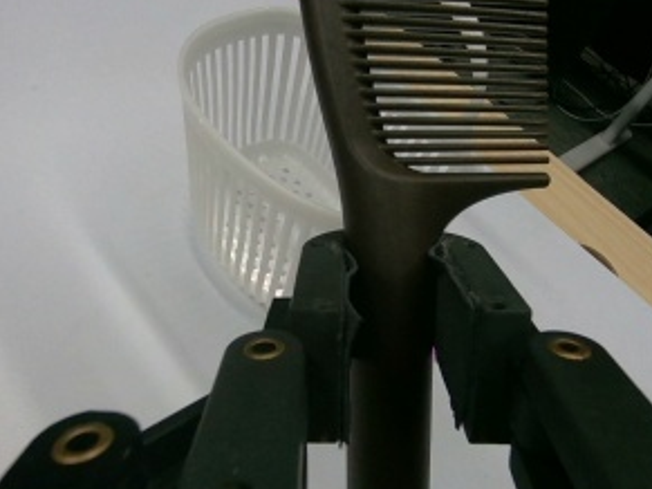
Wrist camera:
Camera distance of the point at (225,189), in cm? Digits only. 19.6
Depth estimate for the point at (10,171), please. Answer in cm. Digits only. 26.5
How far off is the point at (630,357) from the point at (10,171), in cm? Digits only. 35.9
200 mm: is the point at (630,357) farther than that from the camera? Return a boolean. True
